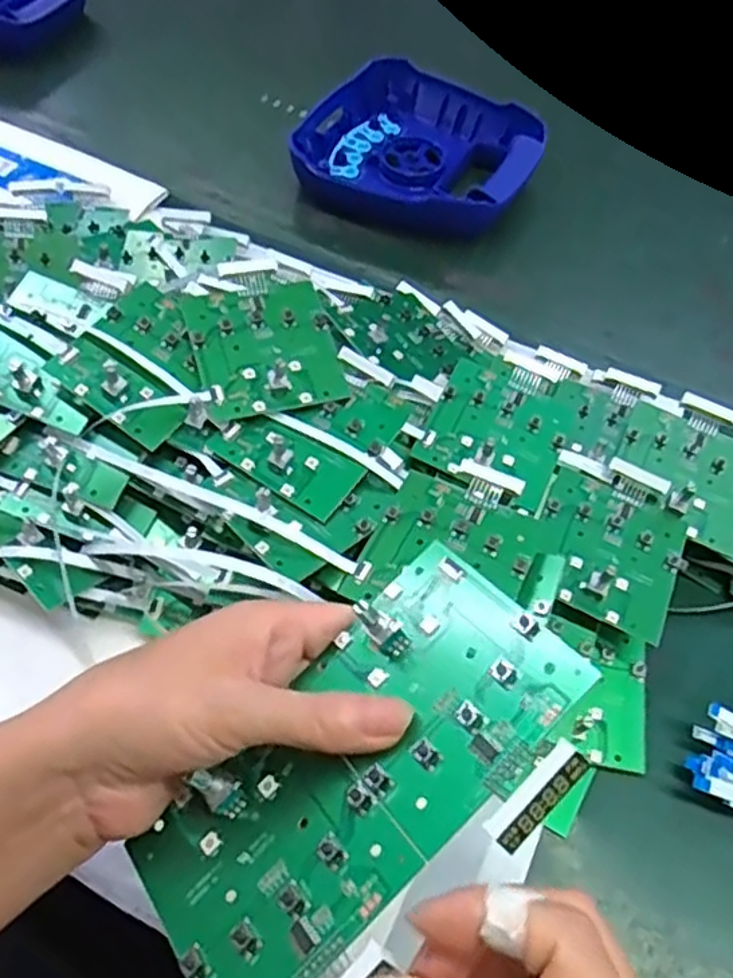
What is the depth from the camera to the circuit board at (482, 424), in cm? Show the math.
Edges: (433, 408), (556, 465)
True size across the view ≈ 7.8 cm
Size in the image = √((556 - 433)² + (465 - 408)²) = 136 px
Focal length ≈ 780 px
Depth = focal length · true size / size in the image = 780 · 7.8 / 136 = 44.7 cm
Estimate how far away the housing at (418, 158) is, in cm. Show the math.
Edges: (309, 112), (517, 196)
True size across the view ≈ 18.3 cm
Size in the image = √((517 - 309)² + (196 - 112)²) = 224 px
Depth = focal length · true size / size in the image = 780 · 18.3 / 224 = 63.7 cm
